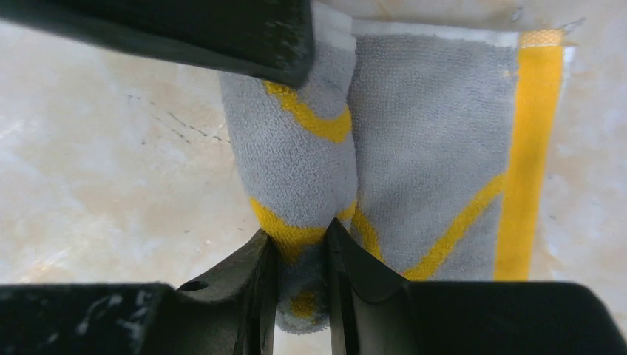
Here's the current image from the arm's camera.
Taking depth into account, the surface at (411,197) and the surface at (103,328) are 13.9 centimetres apart.
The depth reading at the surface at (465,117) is 14.4 centimetres.
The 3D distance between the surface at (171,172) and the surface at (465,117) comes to 14.0 centimetres.
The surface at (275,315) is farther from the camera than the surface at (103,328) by 8.9 centimetres.
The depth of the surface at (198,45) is 6.2 centimetres.
